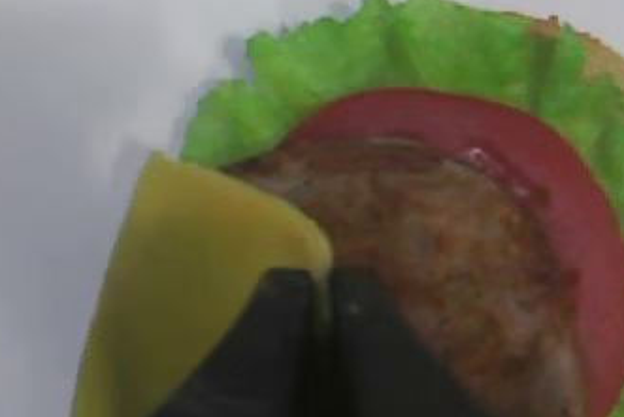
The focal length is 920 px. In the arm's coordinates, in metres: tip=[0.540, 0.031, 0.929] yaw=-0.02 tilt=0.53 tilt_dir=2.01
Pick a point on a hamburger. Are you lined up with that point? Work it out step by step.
Hamburger: pixel (472, 233)
Where the gripper would land: (414, 296)
Error right in the image ≈ 0.016 m
Error up in the image ≈ 0.014 m
Image right, in the arm's axes = (cos(yaw), sin(yaw)) = (cos(-0.02), sin(-0.02)) = (1.000, -0.020)
Image up, in the arm's axes = (-sin(yaw), cos(yaw)) = (0.020, 1.000)
Move = error right × image right + error up × image up = 0.016 × (1.000, -0.020) + 0.014 × (0.020, 1.000) = (0.016, 0.014) m
Target = tip + move = (0.540, 0.031) + (0.016, 0.014) = (0.556, 0.045) m
Length of the move = √(0.016² + 0.014²) = 0.021 m
Lined up (within 0.02 m)? 0.021 ≥ 0.02, so no
